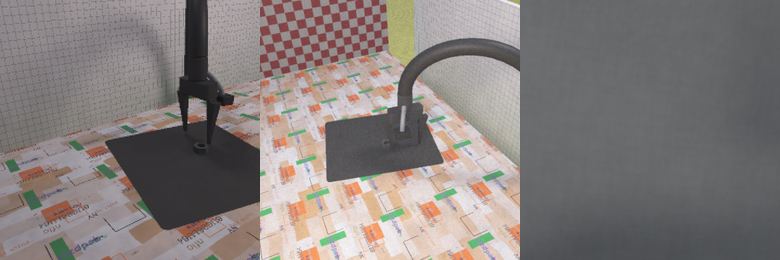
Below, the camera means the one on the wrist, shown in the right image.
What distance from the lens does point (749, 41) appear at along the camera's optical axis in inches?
3.81

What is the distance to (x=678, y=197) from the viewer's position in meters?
0.103

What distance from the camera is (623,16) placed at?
93 mm

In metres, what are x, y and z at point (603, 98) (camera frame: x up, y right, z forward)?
(0.008, -0.012, 0.097)

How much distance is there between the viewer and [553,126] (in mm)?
97

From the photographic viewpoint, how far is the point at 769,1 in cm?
9.5

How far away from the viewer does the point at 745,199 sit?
10.5 centimetres

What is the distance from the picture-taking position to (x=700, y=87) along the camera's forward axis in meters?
0.098

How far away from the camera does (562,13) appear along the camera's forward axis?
0.301 feet

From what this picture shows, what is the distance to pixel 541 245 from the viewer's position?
10.3 cm
